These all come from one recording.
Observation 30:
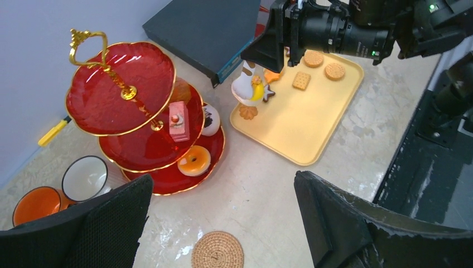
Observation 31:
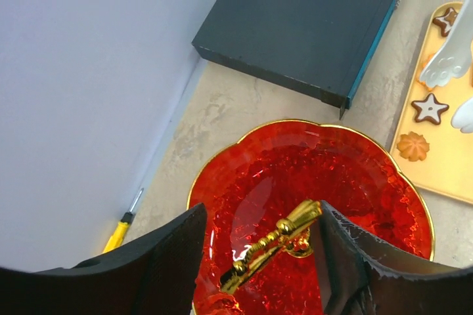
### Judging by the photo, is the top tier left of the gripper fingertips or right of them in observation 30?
Left.

